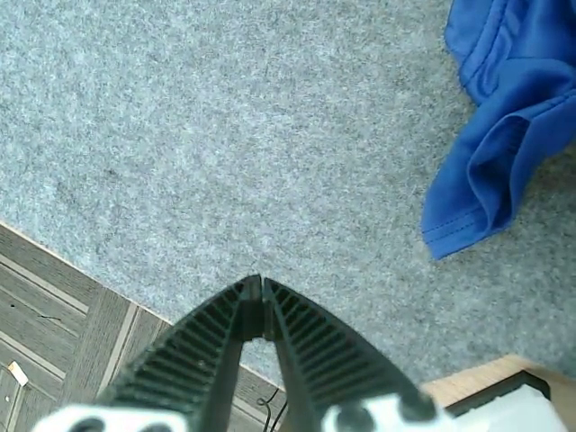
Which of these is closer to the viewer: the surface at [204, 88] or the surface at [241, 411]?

The surface at [204, 88]

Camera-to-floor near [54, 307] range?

110.1 cm

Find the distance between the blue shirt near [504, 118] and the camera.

17.5 cm

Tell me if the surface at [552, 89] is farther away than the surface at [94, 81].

No

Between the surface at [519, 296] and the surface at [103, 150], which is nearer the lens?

The surface at [519, 296]

